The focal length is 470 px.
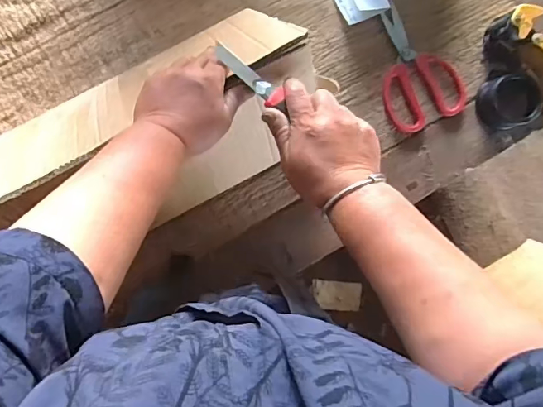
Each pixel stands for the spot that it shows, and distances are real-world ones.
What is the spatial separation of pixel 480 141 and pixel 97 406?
2.118 feet

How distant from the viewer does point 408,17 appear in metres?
0.675

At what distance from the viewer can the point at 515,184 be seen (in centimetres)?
138.9

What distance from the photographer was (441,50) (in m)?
0.677

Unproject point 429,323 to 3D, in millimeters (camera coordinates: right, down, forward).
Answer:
(116, 87, 373)

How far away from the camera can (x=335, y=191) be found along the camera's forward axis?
0.430 metres

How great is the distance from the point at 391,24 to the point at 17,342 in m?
0.608

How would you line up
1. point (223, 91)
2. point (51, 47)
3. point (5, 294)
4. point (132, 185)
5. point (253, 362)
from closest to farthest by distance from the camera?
1. point (253, 362)
2. point (5, 294)
3. point (132, 185)
4. point (223, 91)
5. point (51, 47)

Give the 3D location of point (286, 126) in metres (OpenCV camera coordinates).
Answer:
(0.014, -0.076, 0.451)

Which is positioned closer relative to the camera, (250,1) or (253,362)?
(253,362)

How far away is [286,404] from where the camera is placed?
0.775 feet

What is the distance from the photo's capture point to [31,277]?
0.285 metres

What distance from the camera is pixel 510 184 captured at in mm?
1387

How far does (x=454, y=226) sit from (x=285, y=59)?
99.8cm

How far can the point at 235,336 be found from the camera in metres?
0.254

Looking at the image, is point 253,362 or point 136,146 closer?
point 253,362

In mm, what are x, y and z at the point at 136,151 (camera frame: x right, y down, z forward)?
(-114, -44, 378)

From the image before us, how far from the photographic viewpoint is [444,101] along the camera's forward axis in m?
0.684

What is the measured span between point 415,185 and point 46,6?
23.05 inches

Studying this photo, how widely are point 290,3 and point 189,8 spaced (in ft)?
0.478

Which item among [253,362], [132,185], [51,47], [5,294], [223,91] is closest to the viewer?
[253,362]

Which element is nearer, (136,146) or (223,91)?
(136,146)

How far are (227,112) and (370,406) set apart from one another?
29.9 centimetres
